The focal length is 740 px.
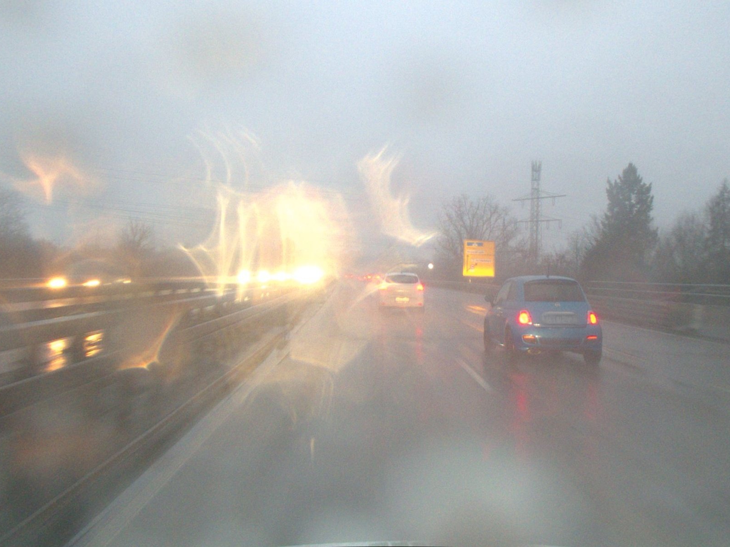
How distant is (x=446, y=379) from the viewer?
70.4 m

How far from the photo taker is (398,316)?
26.1 meters

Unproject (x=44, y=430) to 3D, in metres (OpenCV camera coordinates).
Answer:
(-2.62, 1.22, 6.12)

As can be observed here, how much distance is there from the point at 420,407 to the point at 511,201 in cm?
6350

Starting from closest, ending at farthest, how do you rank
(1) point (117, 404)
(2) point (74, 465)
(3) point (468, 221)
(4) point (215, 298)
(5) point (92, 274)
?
(2) point (74, 465) → (1) point (117, 404) → (4) point (215, 298) → (5) point (92, 274) → (3) point (468, 221)

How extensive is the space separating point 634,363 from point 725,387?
1.62 metres

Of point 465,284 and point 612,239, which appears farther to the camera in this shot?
point 465,284

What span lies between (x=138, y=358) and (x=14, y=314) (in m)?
2.50

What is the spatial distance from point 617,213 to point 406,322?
592 inches

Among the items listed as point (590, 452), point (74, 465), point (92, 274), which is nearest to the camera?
point (74, 465)

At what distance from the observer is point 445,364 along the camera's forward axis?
70.6m

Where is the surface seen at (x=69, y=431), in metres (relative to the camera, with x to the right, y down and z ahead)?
(-2.56, 1.30, 6.47)

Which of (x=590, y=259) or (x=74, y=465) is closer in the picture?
(x=74, y=465)

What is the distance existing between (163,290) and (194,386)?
6.14m

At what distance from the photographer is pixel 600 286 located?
11.7 m

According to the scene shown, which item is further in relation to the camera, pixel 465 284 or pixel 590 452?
pixel 465 284

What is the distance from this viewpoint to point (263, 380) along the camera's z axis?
10.2 meters

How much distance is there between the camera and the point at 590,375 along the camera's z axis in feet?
38.0

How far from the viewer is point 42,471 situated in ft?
17.4

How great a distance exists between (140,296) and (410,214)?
58.6m

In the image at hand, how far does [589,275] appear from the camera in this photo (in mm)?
11766

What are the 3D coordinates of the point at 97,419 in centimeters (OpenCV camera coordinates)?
(-254, 132, 709)

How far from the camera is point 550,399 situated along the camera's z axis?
11.5 m
